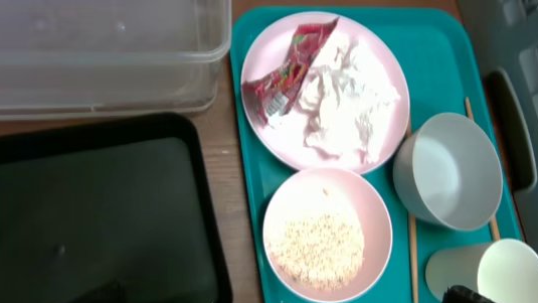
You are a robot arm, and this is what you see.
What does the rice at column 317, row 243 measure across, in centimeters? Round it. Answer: 9
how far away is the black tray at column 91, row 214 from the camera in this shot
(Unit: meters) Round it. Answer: 0.29
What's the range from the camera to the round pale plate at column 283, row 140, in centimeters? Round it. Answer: 34
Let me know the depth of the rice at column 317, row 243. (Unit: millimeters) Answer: 315
